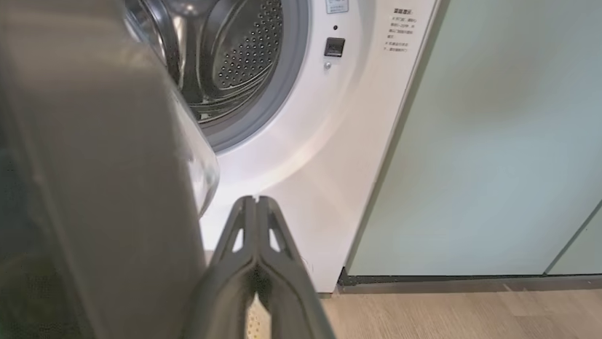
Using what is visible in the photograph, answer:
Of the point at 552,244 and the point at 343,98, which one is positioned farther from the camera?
the point at 552,244

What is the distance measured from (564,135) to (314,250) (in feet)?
1.314

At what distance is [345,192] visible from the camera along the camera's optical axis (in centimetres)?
53.5

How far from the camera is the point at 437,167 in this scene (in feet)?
1.752

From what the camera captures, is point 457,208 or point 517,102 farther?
point 457,208

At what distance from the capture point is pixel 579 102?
50.6 cm

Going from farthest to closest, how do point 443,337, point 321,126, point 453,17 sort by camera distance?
point 443,337, point 321,126, point 453,17

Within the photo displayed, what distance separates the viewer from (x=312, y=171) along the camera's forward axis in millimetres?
503

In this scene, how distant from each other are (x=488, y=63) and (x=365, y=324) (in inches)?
19.16

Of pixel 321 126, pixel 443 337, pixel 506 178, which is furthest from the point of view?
pixel 443 337

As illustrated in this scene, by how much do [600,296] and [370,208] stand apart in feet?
2.198

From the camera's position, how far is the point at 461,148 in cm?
51.9

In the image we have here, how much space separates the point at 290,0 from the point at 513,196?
0.464 m

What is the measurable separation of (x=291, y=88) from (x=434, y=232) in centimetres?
35.6

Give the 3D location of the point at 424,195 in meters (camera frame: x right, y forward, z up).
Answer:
(0.185, 0.566, -0.040)

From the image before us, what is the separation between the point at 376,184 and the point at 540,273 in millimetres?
458

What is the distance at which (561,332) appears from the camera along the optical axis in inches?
29.58

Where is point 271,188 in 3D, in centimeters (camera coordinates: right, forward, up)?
(-4.3, 51.0, -2.8)

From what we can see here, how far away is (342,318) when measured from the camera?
683 millimetres

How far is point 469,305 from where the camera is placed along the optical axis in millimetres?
767

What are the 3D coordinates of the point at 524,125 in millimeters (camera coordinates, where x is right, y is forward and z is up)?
(302, 514, 60)

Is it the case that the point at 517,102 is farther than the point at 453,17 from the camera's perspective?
Yes

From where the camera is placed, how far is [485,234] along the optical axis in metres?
0.648
